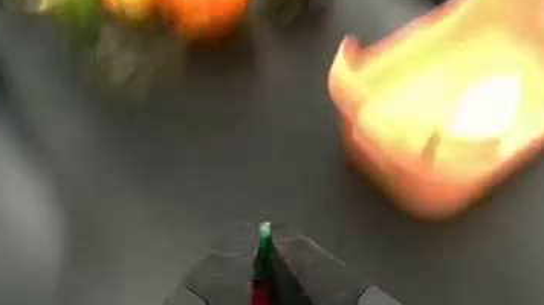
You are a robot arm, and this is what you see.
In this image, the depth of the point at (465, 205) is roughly 293 mm.
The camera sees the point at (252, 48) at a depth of 381 mm.
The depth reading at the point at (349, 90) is 271 mm.
